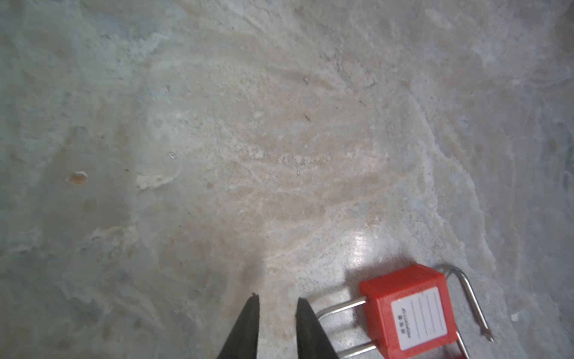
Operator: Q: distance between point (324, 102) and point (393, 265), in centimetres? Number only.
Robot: 11.3
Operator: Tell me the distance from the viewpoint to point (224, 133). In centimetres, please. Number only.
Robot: 12.6
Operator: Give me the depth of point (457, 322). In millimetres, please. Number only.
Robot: 142
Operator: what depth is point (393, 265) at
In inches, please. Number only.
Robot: 5.4
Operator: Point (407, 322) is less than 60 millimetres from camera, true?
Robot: No
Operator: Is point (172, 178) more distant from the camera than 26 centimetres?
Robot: No
